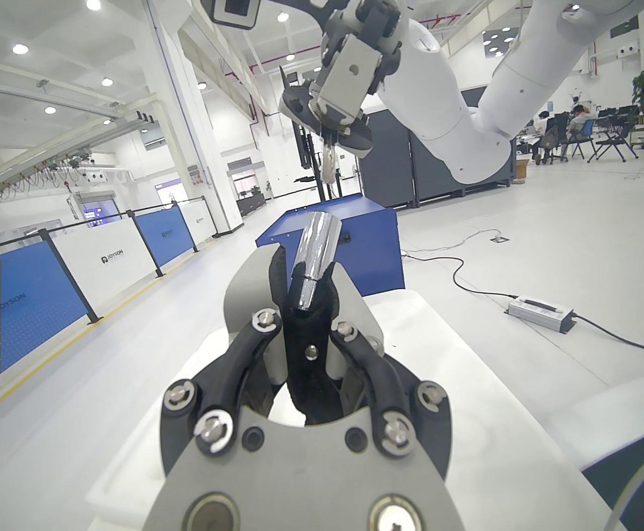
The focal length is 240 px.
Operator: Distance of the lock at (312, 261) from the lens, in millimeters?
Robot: 124 millimeters.
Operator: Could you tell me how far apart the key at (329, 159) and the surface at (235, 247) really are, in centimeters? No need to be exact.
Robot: 494 centimeters.
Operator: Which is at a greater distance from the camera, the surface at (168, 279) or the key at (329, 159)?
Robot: The surface at (168, 279).
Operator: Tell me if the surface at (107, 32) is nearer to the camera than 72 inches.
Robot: No.
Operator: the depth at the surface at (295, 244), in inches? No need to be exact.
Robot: 27 inches.
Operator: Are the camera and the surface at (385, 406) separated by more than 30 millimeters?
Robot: Yes.
